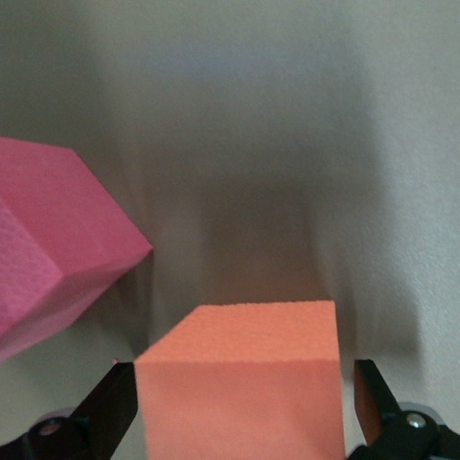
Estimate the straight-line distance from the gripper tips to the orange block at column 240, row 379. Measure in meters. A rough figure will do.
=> 0.07
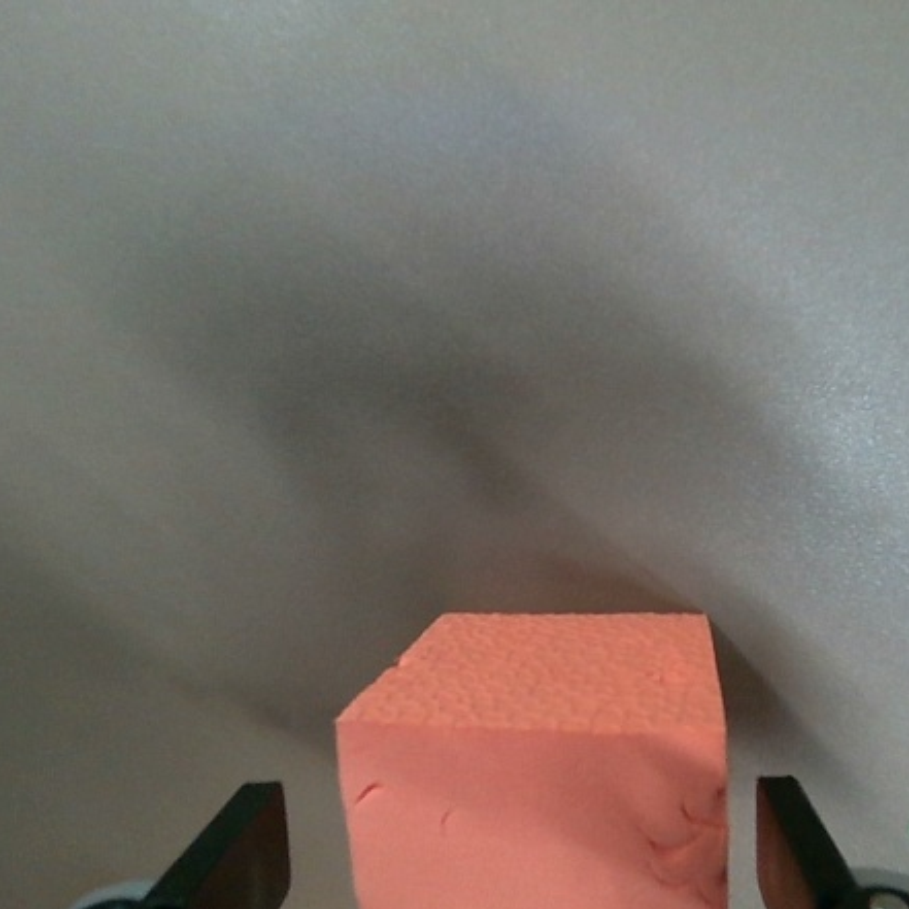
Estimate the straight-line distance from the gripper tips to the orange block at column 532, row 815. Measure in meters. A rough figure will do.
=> 0.05
